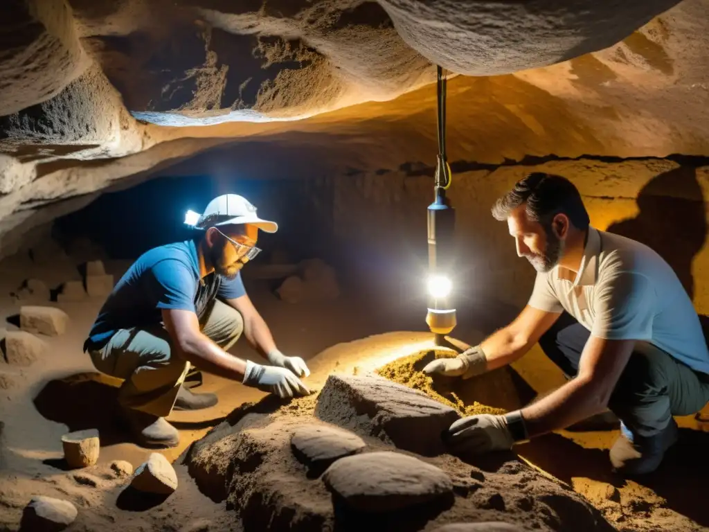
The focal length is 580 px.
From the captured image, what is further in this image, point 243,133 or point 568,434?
point 243,133

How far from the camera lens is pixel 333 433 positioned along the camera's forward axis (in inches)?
90.0

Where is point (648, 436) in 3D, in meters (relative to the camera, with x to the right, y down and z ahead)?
(1.39, 0.81, 2.74)

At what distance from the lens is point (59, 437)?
343cm

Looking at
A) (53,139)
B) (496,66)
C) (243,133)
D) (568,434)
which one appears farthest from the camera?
(243,133)

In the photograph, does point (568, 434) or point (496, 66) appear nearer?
point (496, 66)

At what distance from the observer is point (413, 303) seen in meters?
5.86

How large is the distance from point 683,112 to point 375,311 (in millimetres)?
3656

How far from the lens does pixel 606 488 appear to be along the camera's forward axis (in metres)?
2.71

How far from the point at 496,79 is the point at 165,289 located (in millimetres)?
2297

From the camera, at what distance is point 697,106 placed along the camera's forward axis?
2.64m

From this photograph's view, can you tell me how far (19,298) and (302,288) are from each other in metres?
2.78

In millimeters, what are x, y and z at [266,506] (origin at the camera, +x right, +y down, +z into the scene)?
(-302, 830, 1996)

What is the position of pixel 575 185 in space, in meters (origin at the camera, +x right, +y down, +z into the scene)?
(1.40, -0.51, 3.66)

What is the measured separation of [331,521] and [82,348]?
11.8 ft

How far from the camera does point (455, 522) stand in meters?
1.76

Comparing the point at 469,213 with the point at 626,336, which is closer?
the point at 626,336

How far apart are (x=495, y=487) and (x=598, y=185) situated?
2204 millimetres

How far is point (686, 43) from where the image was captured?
231 centimetres

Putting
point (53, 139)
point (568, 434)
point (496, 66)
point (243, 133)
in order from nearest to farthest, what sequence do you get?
point (496, 66) < point (53, 139) < point (568, 434) < point (243, 133)

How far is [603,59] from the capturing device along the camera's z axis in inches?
105

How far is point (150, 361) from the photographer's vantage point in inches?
134

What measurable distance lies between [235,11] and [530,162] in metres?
2.45
